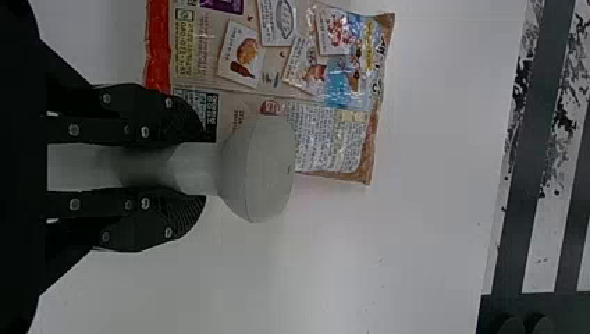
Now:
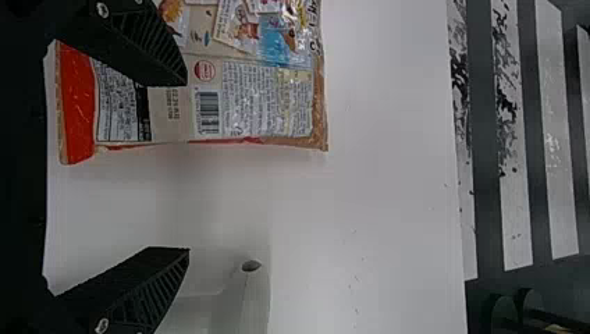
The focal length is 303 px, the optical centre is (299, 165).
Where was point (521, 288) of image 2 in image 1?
[534, 313]
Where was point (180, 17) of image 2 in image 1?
[255, 59]
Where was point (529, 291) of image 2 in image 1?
[542, 318]
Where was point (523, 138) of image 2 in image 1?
[576, 160]
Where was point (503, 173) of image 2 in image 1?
[543, 194]
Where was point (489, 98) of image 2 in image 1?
[546, 112]
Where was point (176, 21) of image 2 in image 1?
[251, 63]
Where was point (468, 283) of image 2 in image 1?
[482, 299]
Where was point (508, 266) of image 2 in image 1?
[526, 289]
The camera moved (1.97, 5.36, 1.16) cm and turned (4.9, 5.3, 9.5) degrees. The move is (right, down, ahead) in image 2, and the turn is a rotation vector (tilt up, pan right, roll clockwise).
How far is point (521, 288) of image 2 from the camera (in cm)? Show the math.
In image 1: (534, 313)
Lens distortion: small
Corrected for the turn = (534, 313) rotated by (-4.9, -5.3, -9.5) degrees = (522, 297)
Parallax in y = 297 - 288 = 9 px, too small to triangulate
Depth ≈ 204.6 cm
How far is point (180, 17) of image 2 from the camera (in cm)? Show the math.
In image 1: (255, 59)
Lens distortion: small
Corrected for the turn = (255, 59) rotated by (-4.9, -5.3, -9.5) degrees = (213, 96)
Parallax in y = 96 - 17 = 79 px
Pixels from centre = 96 - 165 = -69 px
Depth = (focal length · move down - pixels from centre · move ahead) / parallax = (303 · 5.36 - (-69) · 1.16) / 79 = (1624.08 - (-80.04)) / 79 = 1704.12 / 79 = 21.6 cm
